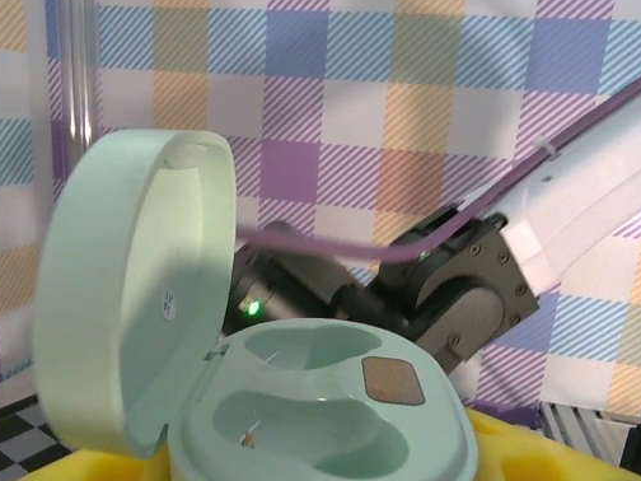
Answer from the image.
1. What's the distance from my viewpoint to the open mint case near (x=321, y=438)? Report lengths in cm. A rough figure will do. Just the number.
7
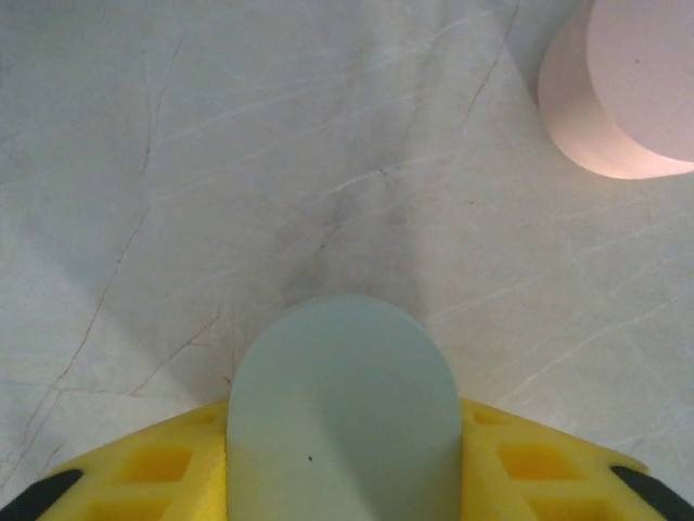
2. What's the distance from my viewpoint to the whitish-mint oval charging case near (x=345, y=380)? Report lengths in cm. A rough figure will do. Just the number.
7
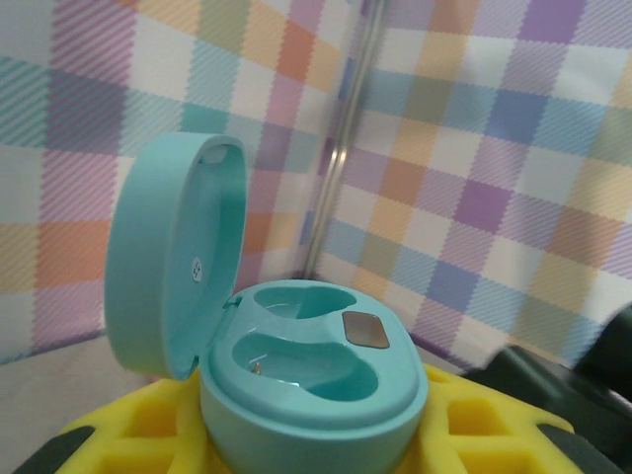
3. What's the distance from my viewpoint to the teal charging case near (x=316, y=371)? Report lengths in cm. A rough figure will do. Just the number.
7
